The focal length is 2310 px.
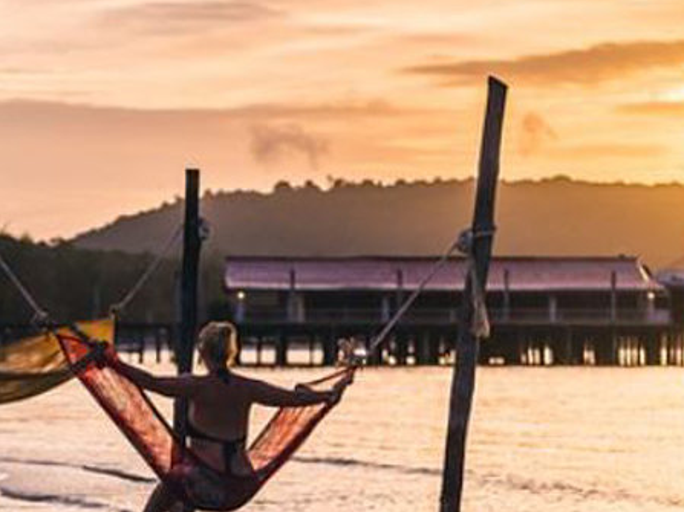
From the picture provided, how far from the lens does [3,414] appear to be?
41644mm

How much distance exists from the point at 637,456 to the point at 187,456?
62.6 ft

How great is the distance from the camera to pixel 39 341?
46.6ft

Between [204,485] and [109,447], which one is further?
[109,447]

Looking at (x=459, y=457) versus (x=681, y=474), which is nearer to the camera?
(x=459, y=457)

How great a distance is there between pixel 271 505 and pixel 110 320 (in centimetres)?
496

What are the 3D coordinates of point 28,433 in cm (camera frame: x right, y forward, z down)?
(-460, 3373, 261)

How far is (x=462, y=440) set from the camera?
14.9 meters

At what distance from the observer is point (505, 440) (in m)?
34.9

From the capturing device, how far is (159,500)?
13953 mm

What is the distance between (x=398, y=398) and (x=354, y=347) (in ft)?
137

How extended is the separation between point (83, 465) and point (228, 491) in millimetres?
12101

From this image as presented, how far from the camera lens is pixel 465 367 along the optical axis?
48.0ft

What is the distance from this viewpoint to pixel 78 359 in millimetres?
12947

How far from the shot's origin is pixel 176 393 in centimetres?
1280

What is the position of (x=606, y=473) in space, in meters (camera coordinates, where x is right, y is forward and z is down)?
(3.07, 27.04, 2.53)

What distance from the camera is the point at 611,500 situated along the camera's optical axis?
22006mm

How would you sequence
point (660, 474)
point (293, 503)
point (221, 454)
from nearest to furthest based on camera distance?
point (221, 454), point (293, 503), point (660, 474)

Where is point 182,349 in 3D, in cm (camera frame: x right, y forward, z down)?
(-103, 1494, 60)

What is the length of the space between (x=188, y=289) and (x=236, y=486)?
7.81 feet

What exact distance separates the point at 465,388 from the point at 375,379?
190ft

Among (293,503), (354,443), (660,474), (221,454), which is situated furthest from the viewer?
(354,443)
